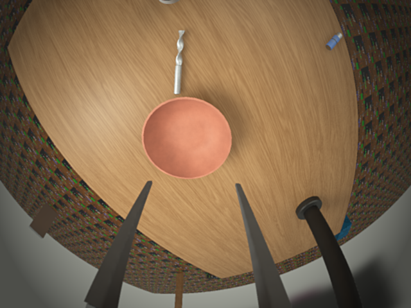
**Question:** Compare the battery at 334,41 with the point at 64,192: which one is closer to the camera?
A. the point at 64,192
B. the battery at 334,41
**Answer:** B.

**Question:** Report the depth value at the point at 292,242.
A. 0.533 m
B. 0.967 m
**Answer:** A.

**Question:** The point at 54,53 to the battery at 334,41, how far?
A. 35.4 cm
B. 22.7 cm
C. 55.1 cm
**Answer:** C.

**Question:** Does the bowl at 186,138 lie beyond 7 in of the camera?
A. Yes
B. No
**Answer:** A.

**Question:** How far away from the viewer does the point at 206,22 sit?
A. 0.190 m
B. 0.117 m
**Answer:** A.

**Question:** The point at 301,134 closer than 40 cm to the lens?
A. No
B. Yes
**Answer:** B.

